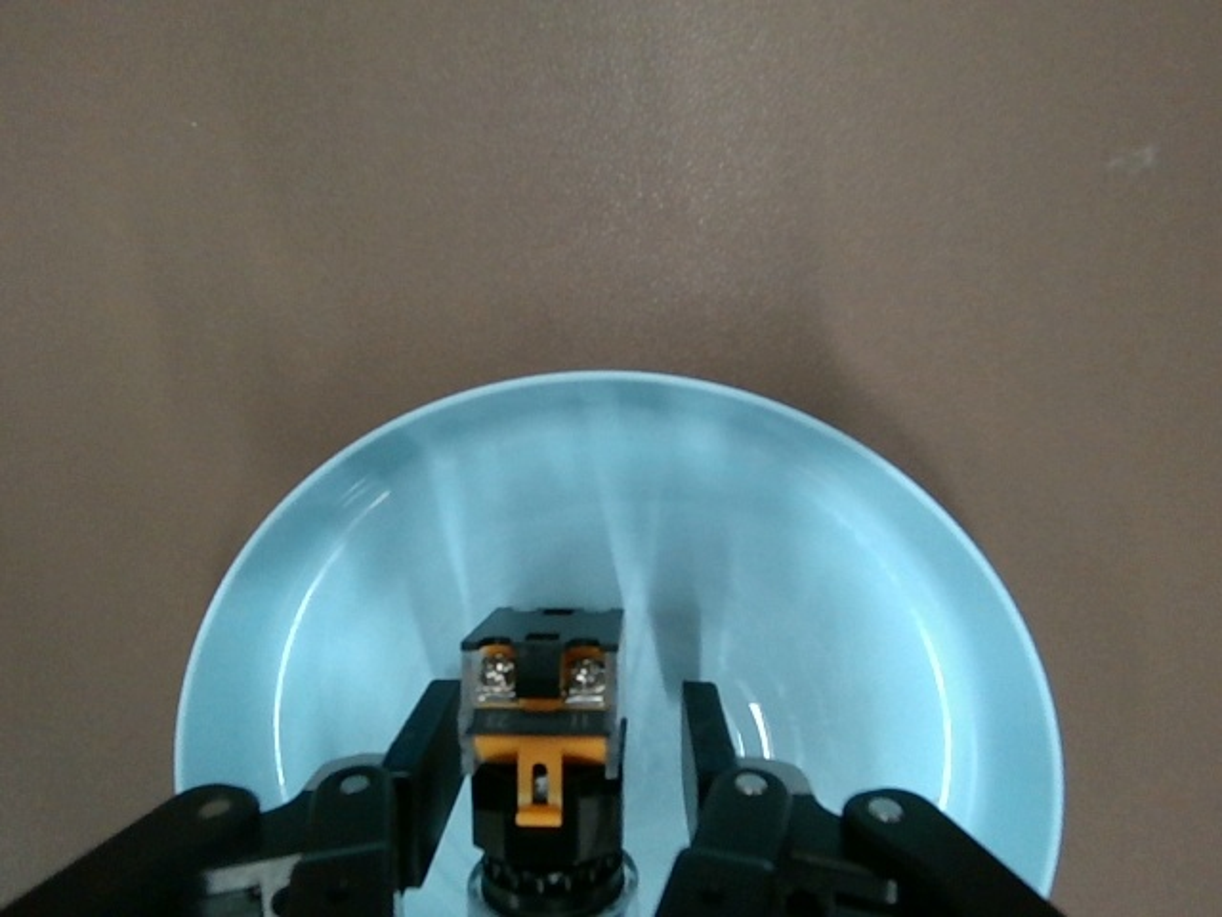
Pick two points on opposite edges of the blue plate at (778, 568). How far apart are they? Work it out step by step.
Real size ~ 16.9 cm
Opposite edges: (255, 534), (1058, 750)
Size in pixels = sqrt((1058 - 255)**2 + (750 - 534)**2) = 832 px
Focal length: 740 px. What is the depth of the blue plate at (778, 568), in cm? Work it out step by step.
Depth = focal length * real size / size in pixels = 740 * 16.9 / 832 = 15.0 cm
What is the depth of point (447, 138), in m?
0.154
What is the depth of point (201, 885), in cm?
10.0
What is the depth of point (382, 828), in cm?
10.2
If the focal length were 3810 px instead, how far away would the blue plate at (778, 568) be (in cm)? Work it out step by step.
Depth = focal length * real size / size in pixels = 3810 * 16.9 / 832 = 77.4 cm
